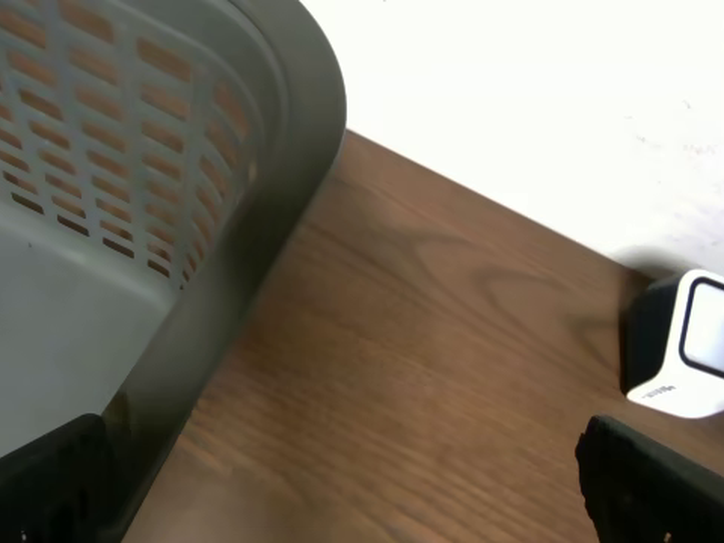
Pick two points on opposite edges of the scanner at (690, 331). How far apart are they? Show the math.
Real size: about 14.3 cm
Edge pixels: (688, 417), (692, 271)
Size in pixels = sqrt((692 - 688)^2 + (417 - 271)^2) = 146 px
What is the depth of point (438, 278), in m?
0.477
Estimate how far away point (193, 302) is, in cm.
12.4
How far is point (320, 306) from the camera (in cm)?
43.3
